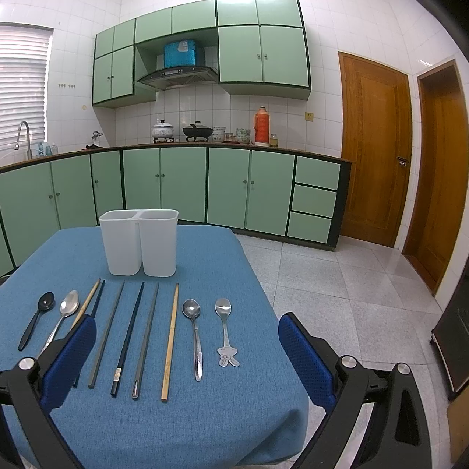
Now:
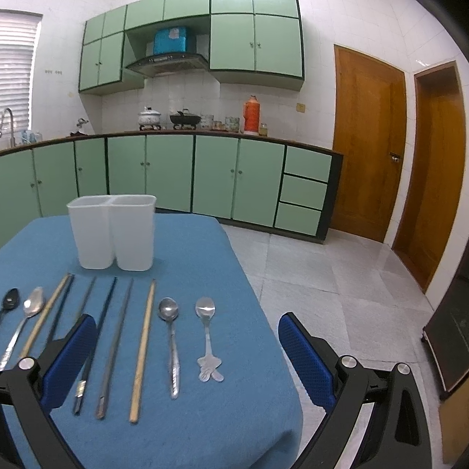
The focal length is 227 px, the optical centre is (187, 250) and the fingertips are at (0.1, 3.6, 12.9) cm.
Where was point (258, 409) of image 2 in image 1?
[269, 390]
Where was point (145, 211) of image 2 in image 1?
[170, 224]
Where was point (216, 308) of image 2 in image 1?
[232, 307]
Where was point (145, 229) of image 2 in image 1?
[169, 240]
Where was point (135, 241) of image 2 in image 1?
[160, 250]
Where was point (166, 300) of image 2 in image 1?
[189, 301]
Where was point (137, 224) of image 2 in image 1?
[162, 235]
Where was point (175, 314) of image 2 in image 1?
[197, 312]
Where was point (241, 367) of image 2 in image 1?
[254, 356]
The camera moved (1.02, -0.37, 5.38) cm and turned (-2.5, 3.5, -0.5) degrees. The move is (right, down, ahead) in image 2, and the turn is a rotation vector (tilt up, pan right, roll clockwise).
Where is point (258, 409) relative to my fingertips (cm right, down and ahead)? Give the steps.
Match in image 1: (269, 390)
Lens distortion: too large to triangulate
Estimated depth ≈ 18.2 cm
Right of the camera ≈ 7.3 cm
Down from the camera ≈ 16.3 cm
Offset = (right, down, depth) − fingertips = (7.3, 16.3, 18.2) − (0.1, 3.6, 12.9) = (7.2, 12.7, 5.3) cm
Between the fingers? no
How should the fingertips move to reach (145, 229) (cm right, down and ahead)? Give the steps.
Match in image 1: (169, 240)
Lens distortion: too large to triangulate
Estimated depth ≈ 36.0 cm
Right of the camera = (x − centre x) × depth ÷ focal length = (145 − 187) × 36.0 ÷ 227 = -6.7 cm
Down from the camera = (y − centre y) × depth ÷ focal length = (229 − 250) × 36.0 ÷ 227 = -3.3 cm
Offset = (right, down, depth) − fingertips = (-6.7, -3.3, 36.0) − (0.1, 3.6, 12.9) = (-6.8, -6.9, 23.1) cm
Between the fingers? no
